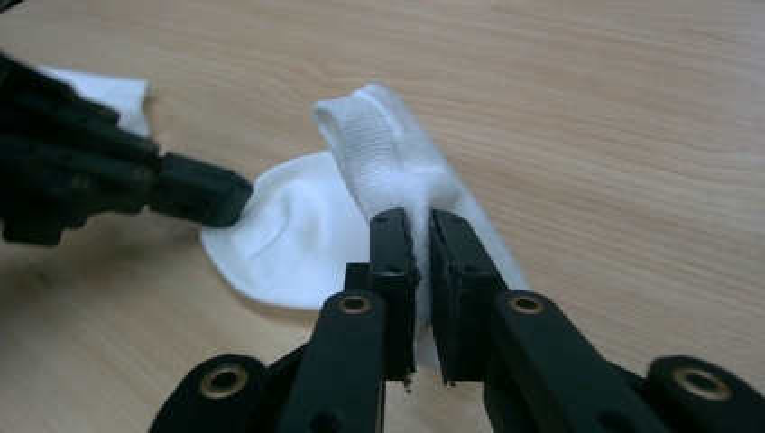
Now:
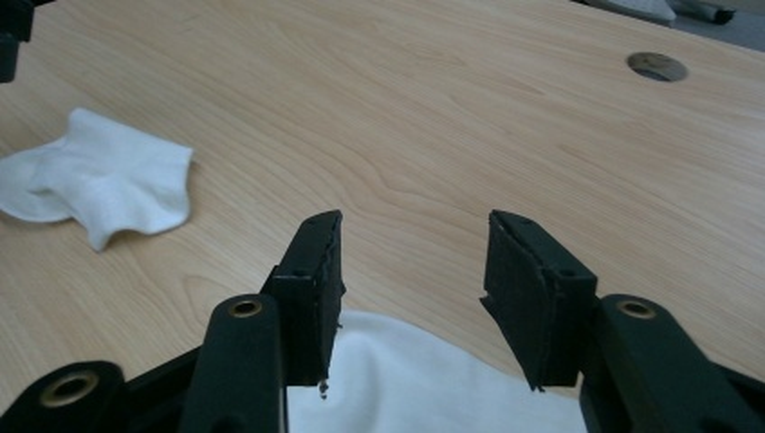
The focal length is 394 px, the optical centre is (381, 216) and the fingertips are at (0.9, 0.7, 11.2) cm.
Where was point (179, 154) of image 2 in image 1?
[134, 86]
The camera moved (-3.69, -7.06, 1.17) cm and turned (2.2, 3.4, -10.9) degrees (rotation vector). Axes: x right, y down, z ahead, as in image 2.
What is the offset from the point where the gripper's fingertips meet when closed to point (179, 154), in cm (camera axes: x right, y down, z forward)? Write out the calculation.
In image 1: (134, 86)
Lens distortion: small
With the camera's turn undone = (134, 86) rotated by (-2.2, -3.4, 10.9) degrees = (133, 51)
Parallax in y = 51 - 154 = -103 px
Pixels from centre = 51 - 216 = -165 px
Depth = (focal length * move down - pixels from centre * move ahead) / parallax = (394 * (-7.06) - (-165) * 1.17) / (-103) = (-2781.64 - (-193.05)) / (-103) = -2588.59 / (-103) = 25.1 cm
Right of the camera = (x - centre x) * depth / focal length = (179 - 381) * 25.1 / 394 = -12.9 cm
Down from the camera = (y - centre y) * depth / focal length = (154 - 216) * 25.1 / 394 = -3.9 cm
Offset = (right, down, depth) - fingertips = (-12.9, -3.9, 25.1) - (0.9, 0.7, 11.2) = (-13.8, -4.6, 13.9) cm
Between the fingers? no
